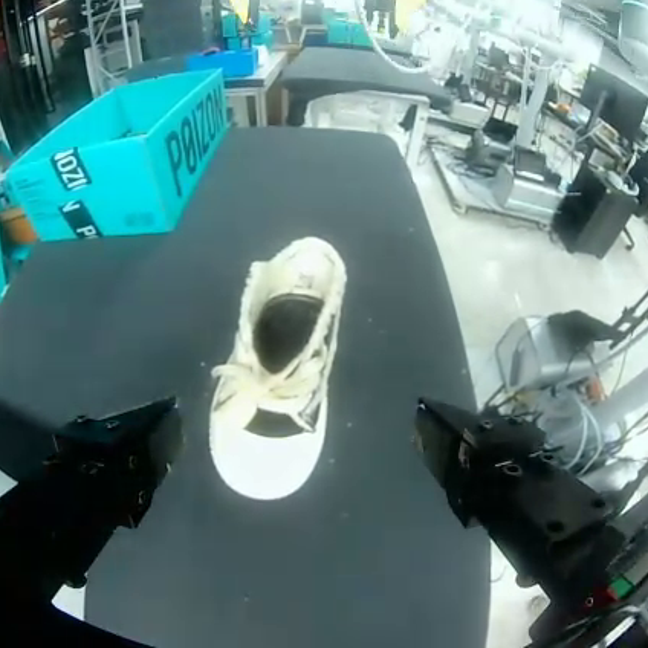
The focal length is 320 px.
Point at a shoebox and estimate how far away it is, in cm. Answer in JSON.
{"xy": [121, 161], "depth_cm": 34.0}
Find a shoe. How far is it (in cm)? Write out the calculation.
Position in the image: (280, 364)
Edge pixels: (226, 360), (329, 374)
Size in the image = √((329 − 226)² + (374 − 360)²) = 104 px
True size ≈ 7.7 cm
Depth = focal length × true size ÷ size in the image = 320 × 7.7 ÷ 104 = 23.7 cm
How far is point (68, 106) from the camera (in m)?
2.682
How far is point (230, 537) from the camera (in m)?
0.208
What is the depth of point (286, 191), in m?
0.507
